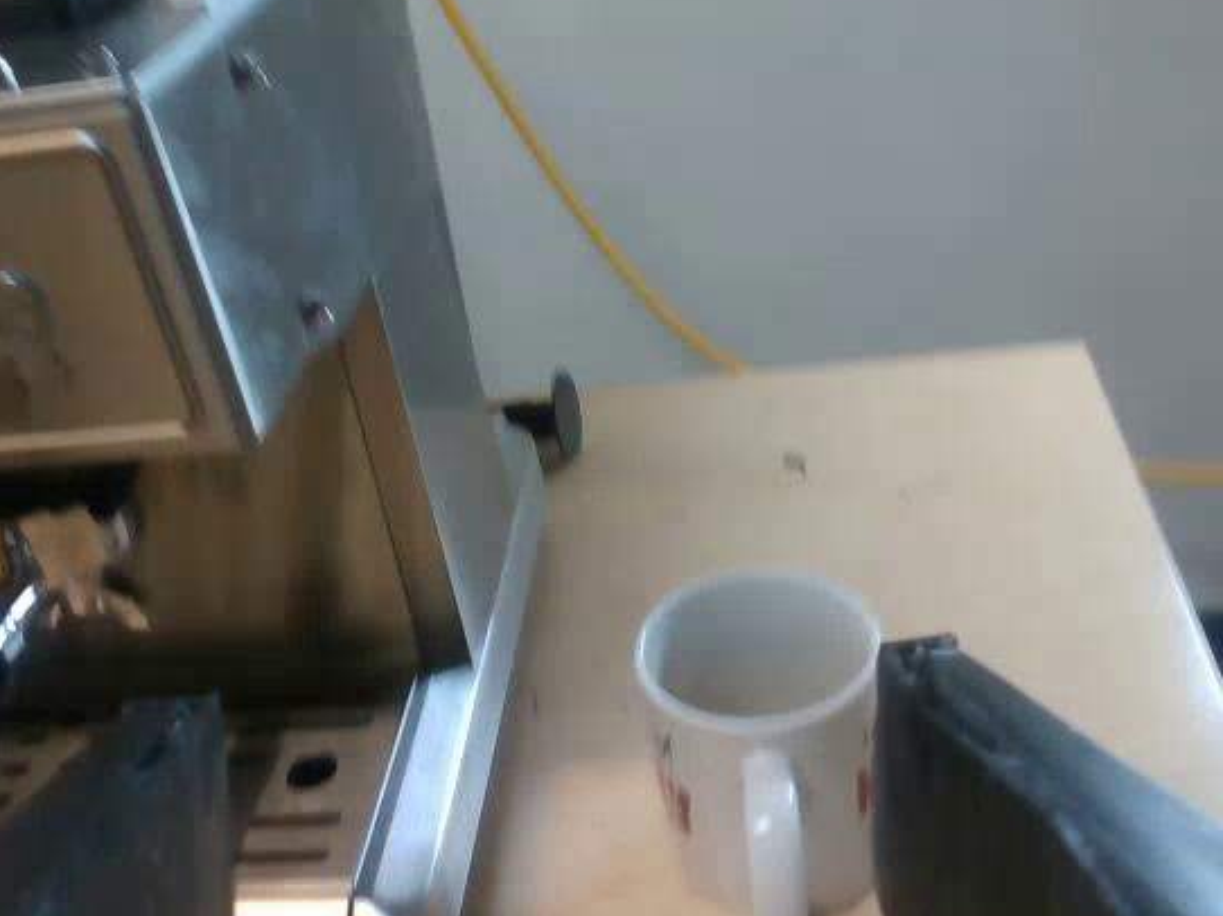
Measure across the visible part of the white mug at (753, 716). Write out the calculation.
True span: about 11.7 cm
Opposite edges: (747, 909), (759, 573)
Span in pixels = sqrt((759 - 747)^2 + (909 - 573)^2) = 336 px
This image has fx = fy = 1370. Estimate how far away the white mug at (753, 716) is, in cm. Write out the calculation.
Distance from the camera = focal length * true span / span in pixels = 1370 * 11.7 / 336 = 47.7 cm
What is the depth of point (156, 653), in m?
0.57
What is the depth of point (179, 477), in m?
0.53
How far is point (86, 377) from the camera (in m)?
0.36
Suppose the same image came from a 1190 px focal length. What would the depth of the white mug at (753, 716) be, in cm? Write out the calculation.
Distance from the camera = focal length * true span / span in pixels = 1190 * 11.7 / 336 = 41.4 cm
